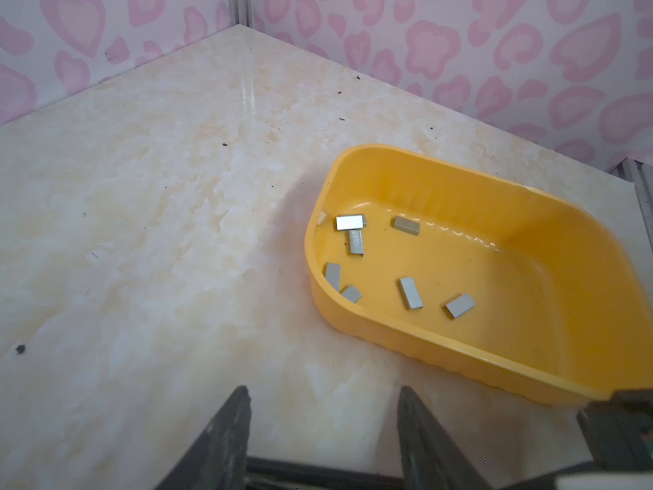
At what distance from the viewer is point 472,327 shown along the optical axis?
0.24 metres

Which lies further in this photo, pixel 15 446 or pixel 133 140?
pixel 133 140

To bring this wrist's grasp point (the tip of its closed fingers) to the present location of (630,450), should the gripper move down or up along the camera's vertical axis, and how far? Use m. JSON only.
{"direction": "down", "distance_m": 0.022}

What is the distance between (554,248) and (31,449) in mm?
418

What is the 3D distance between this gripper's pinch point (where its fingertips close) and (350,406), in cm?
11.5

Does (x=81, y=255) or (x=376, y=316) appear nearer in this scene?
(x=376, y=316)

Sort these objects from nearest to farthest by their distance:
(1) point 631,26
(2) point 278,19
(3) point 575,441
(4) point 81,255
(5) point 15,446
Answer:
(5) point 15,446, (3) point 575,441, (4) point 81,255, (1) point 631,26, (2) point 278,19

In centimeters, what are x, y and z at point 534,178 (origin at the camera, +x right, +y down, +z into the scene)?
(28.1, -8.4, 37.6)

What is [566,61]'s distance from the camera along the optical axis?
405mm

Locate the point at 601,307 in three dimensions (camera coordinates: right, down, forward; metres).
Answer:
(0.215, 0.046, 0.218)

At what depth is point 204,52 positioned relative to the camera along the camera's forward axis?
1.467ft

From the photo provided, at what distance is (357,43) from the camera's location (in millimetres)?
510

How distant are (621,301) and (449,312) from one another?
0.12m

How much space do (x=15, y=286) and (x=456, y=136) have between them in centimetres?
50.9

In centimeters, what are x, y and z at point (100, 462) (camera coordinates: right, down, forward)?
(-13.3, 12.0, 15.9)

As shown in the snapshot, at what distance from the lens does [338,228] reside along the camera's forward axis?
0.27 metres

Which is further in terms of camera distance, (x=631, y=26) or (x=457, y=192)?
(x=631, y=26)

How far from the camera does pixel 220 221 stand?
26.6 centimetres

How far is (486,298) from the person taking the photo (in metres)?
0.26

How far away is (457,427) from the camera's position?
19.6 centimetres

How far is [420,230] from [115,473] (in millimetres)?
291

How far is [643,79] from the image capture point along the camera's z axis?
0.38 meters

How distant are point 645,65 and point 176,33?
0.70 metres

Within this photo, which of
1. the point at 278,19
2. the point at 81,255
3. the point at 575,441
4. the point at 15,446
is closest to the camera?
the point at 15,446

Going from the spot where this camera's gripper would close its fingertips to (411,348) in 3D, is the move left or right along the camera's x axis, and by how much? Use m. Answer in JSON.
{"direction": "right", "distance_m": 0.062}

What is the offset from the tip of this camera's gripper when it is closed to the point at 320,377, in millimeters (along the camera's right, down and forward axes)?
(-2, 40, 107)

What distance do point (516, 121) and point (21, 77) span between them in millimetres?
712
